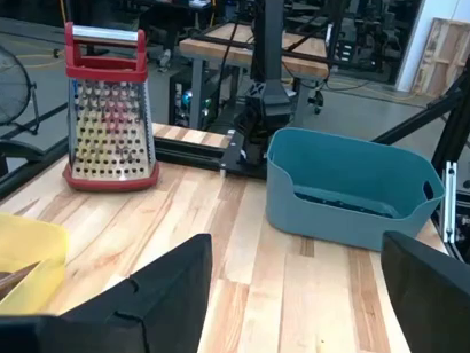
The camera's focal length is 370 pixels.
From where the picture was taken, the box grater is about 0.617 metres away.
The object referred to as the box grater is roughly 0.250 metres long.
